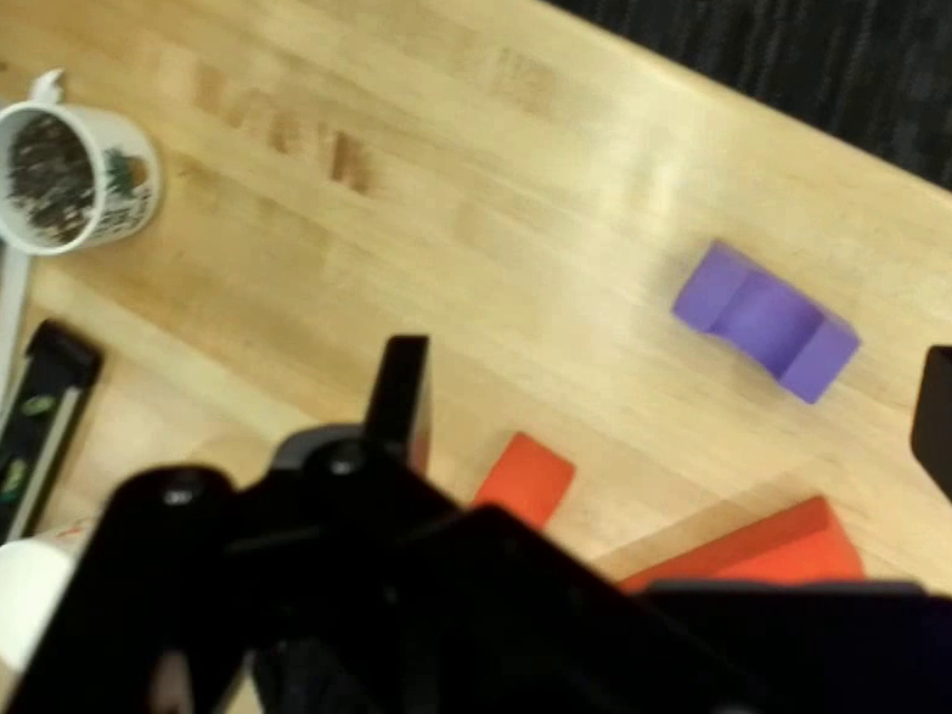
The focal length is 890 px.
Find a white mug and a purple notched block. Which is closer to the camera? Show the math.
White mug: pixel (127, 181), depth ≈ 47.2 cm
Purple notched block: pixel (762, 321), depth ≈ 41.7 cm
Depths: 41.7 < 47.2
Answer: purple notched block
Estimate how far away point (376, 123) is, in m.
0.470
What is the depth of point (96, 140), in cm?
45.6
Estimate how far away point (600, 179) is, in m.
0.446
